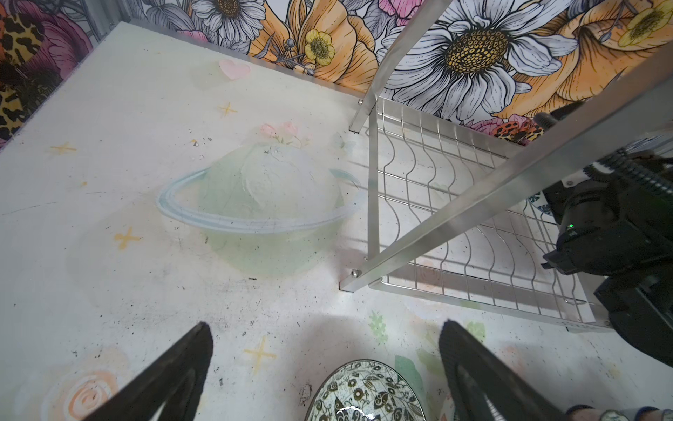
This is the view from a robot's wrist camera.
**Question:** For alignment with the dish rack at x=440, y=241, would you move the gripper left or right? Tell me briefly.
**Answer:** Right.

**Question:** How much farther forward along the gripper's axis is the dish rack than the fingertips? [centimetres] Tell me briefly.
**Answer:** About 7.0cm along the axis.

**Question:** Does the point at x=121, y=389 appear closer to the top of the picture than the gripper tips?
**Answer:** No.

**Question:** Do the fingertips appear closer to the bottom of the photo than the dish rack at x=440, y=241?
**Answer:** Yes.

